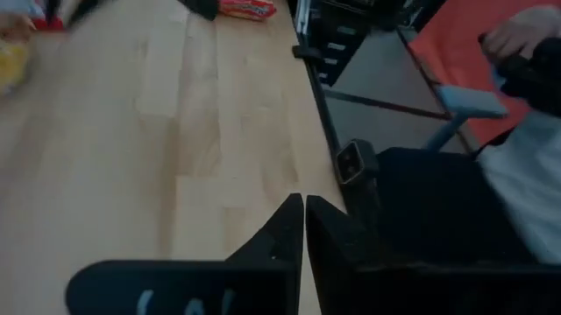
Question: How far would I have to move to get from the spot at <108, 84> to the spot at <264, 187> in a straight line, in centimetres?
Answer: About 22.5 centimetres

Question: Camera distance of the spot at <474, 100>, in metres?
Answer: About 0.815 metres

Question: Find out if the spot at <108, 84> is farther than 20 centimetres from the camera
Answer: Yes

